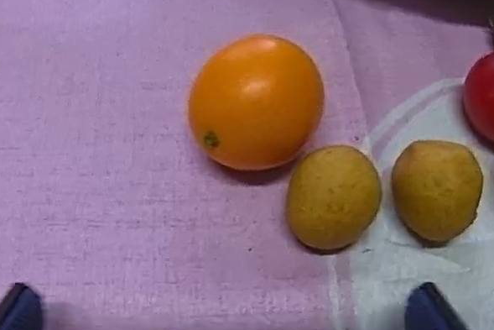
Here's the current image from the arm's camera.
Input: Ignore everything else; how wide is the yellow-green fruit @ (335, 195)? (in cm)
Output: Best guess: 2.4cm.
Input: From where this photo was taken, how far away is the yellow-green fruit @ (335, 195)? (in cm)
Output: It's 12.6cm away.
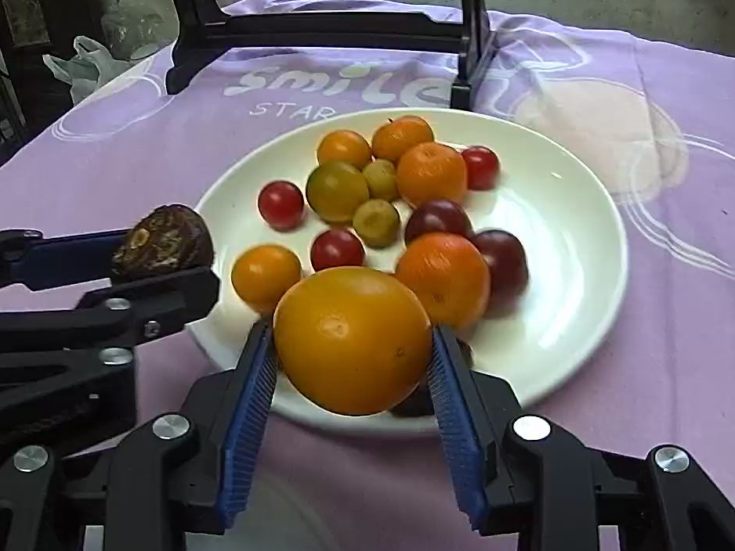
Input: Ignore everything else; how wide is the smooth orange @ (352, 340)? (in cm)
Output: Best guess: 3.7cm.
Input: From where this photo was taken, how far away is the dark brown fruit @ (174, 237)? (in cm)
Output: It's 16.2cm away.
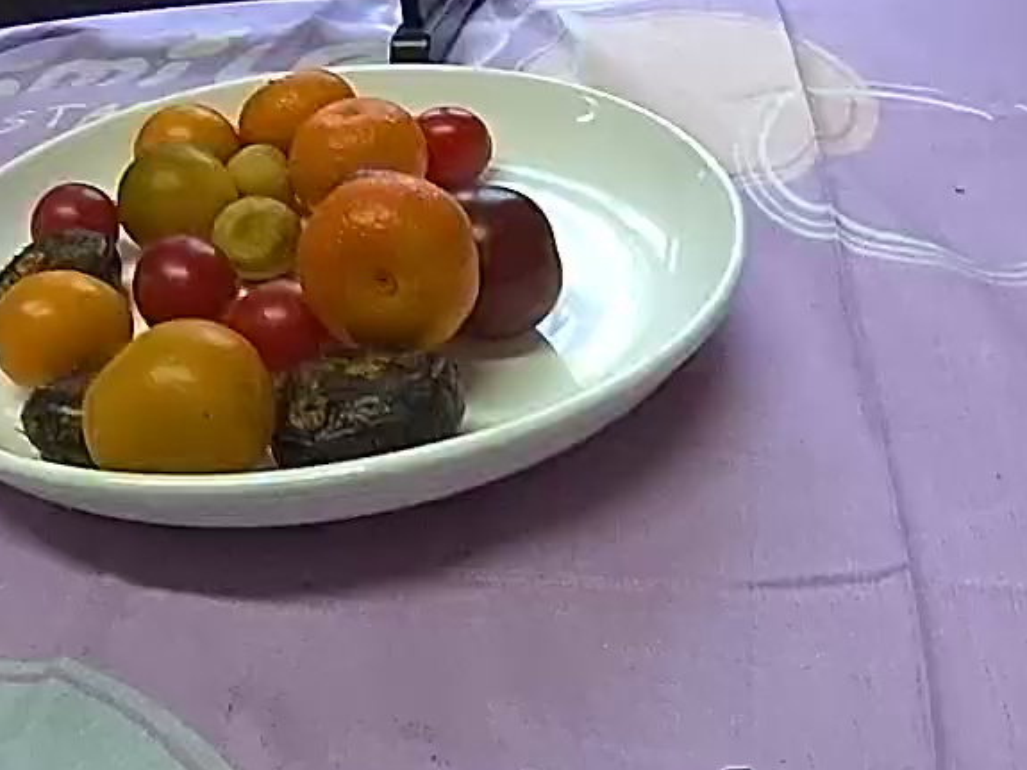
Input: Ignore everything else; how wide is the tangerine @ (183, 402)? (in cm)
Output: Best guess: 4.3cm.
Input: From where this photo was taken, how far away is the tangerine @ (183, 402)? (in cm)
Output: It's 22.8cm away.
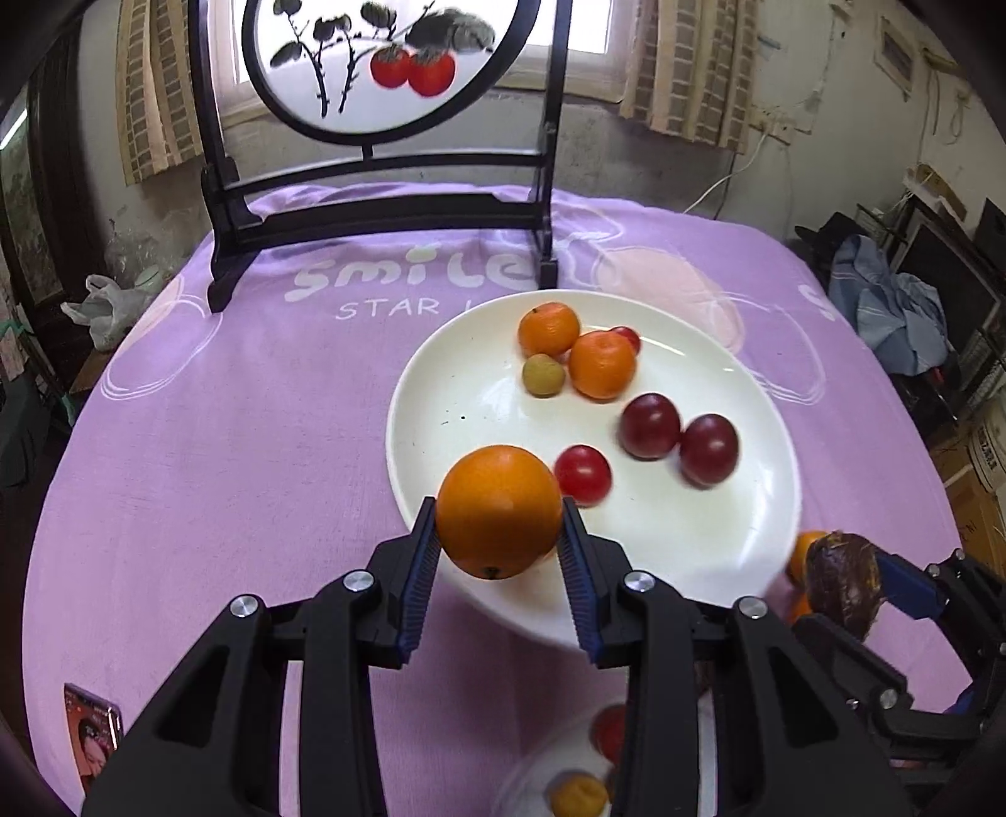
Input: From where this photo was taken, how far away is the yellow-green fruit @ (542, 376)? (in cm)
Output: It's 24.3cm away.
